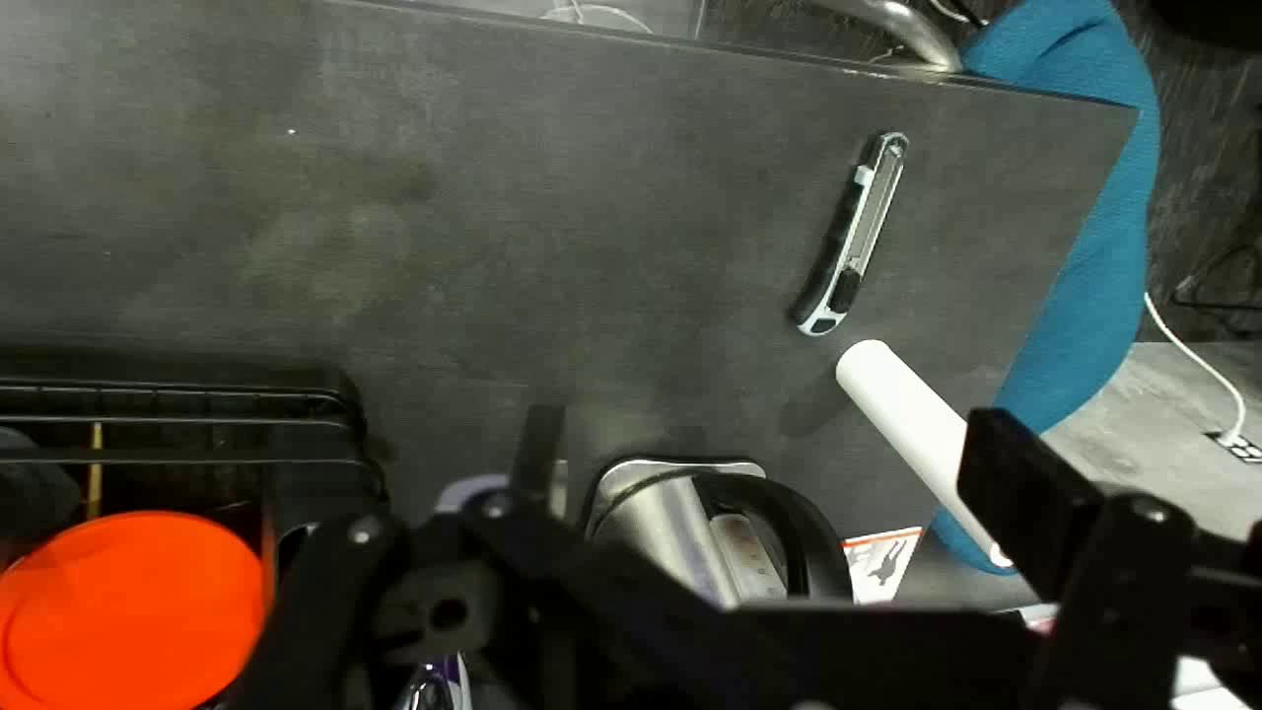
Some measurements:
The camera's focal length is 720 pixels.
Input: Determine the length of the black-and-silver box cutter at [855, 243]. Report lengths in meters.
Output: close to 0.162 meters
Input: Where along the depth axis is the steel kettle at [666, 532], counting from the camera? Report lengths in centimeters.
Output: About 58.5 centimeters from the camera.
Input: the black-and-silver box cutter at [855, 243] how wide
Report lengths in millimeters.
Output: roughly 37 millimeters
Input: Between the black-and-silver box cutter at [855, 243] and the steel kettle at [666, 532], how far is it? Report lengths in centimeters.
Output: About 27.1 centimeters.
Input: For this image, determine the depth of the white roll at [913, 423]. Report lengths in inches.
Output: Somewhere near 22.0 inches.
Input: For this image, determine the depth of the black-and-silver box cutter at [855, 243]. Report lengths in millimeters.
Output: Its depth is about 544 millimeters.
